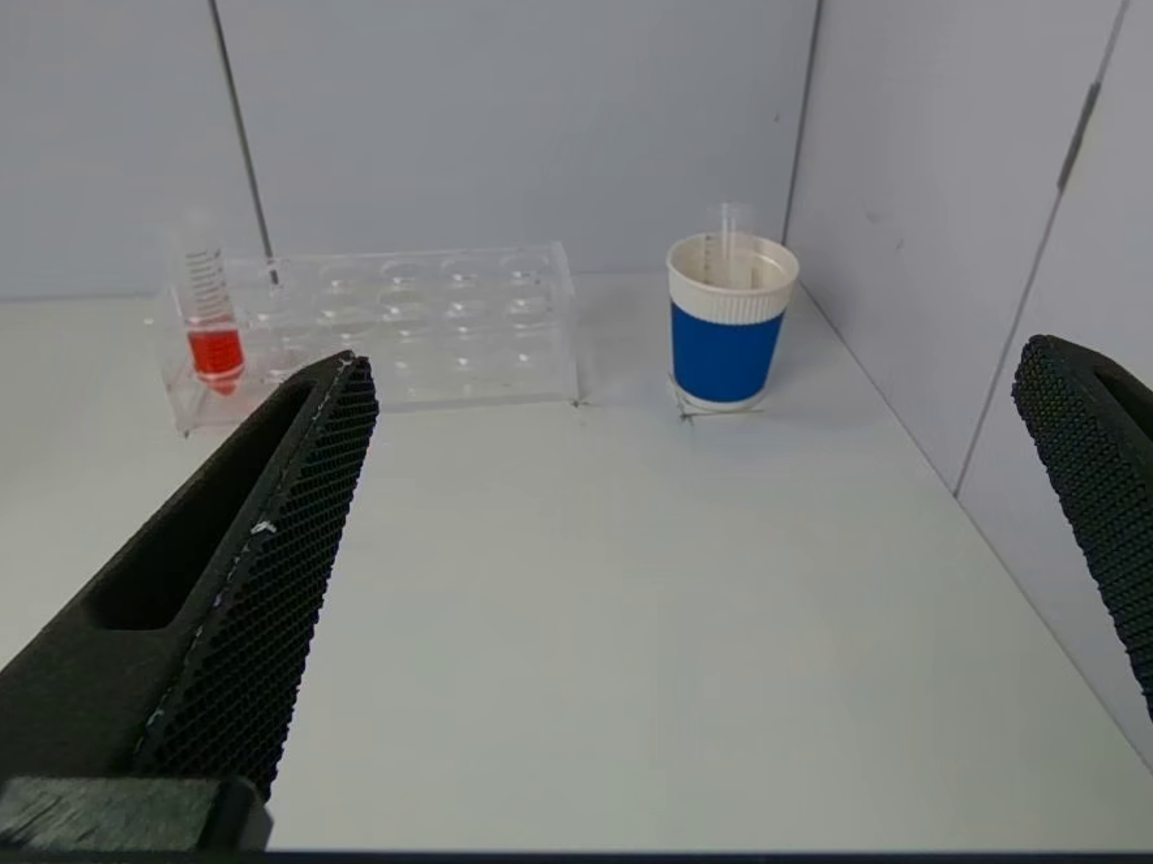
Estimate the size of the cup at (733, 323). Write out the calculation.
Physical span: about 10.9 cm
Edges: (733, 232), (733, 409)
Span in the image = 409 - 232 = 177 px
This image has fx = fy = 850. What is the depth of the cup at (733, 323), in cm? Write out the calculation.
Depth = focal length * physical span / span in the image = 850 * 10.9 / 177 = 52.3 cm
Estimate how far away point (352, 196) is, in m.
0.61
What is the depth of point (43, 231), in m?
0.59
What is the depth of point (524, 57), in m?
0.57
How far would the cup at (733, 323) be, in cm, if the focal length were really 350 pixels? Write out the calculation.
Depth = focal length * physical span / span in the image = 350 * 10.9 / 177 = 21.6 cm
